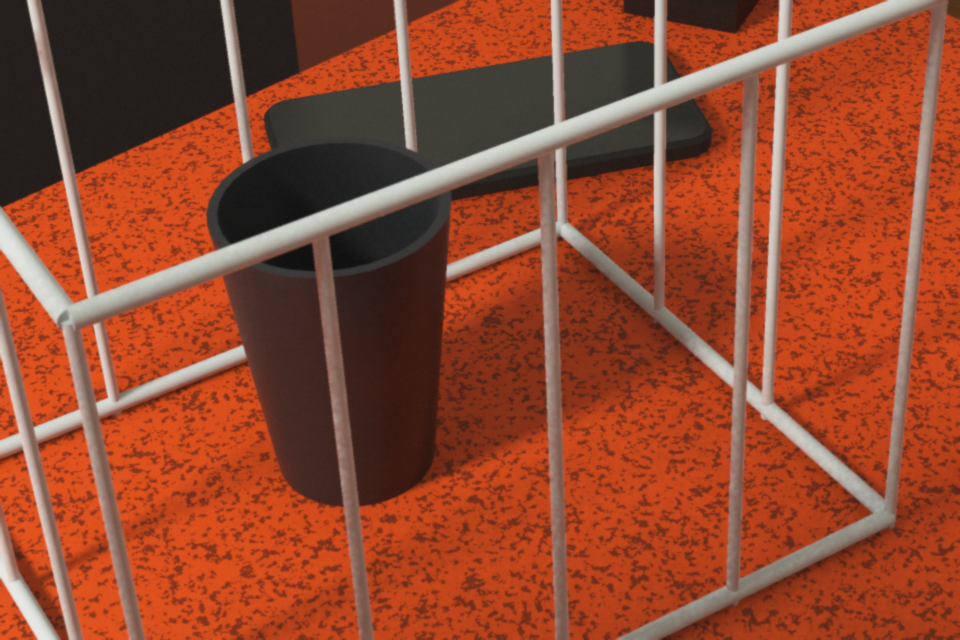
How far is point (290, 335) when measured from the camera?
574mm

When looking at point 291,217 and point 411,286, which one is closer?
point 411,286

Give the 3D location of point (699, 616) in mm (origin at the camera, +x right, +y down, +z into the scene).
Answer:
(60, 81, 574)

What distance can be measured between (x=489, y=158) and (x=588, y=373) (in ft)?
0.737

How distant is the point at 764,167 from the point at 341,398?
32.5cm

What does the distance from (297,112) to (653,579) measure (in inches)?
10.48

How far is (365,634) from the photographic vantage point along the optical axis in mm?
507

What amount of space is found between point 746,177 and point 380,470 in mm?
168

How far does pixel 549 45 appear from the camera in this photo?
824mm

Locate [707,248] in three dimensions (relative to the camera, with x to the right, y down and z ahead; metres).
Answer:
(0.077, -0.024, 0.714)

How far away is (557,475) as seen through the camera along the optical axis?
0.514 m

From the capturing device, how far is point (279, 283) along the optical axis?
0.561 meters

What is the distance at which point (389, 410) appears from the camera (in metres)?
0.597

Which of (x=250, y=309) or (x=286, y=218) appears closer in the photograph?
(x=250, y=309)

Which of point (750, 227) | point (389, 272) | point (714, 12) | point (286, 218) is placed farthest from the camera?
point (714, 12)

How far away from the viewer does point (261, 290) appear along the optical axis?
56.6 centimetres

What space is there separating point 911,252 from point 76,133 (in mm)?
749

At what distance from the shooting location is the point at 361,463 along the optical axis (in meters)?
0.608

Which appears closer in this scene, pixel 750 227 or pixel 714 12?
pixel 750 227

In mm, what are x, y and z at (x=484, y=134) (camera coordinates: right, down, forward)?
(2, -67, 761)

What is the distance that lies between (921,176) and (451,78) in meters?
0.296

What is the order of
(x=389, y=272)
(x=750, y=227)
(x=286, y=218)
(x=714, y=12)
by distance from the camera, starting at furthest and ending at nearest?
(x=714, y=12) → (x=286, y=218) → (x=389, y=272) → (x=750, y=227)

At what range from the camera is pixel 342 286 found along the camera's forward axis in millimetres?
559
